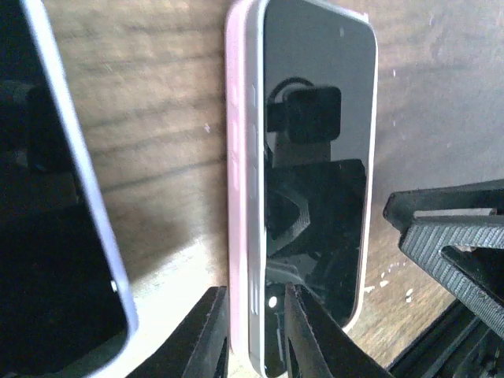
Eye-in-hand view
Input: Is the phone at (x=68, y=319) further left than the gripper is?
Output: Yes
